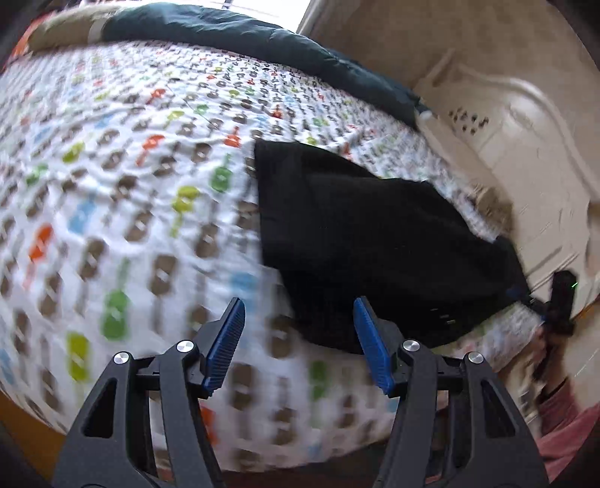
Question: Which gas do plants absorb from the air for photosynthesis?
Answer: Carbon dioxide

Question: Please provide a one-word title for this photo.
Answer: Laundry

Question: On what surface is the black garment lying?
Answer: A bed with a patterned sheet

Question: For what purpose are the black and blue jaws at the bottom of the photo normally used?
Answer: They are used to grasp and hold objects.

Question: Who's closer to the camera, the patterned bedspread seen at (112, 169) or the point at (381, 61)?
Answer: the patterned bedspread seen at (112, 169)

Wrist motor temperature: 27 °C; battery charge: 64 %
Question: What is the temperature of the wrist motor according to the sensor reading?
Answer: The wrist motor temperature is 27 °C.

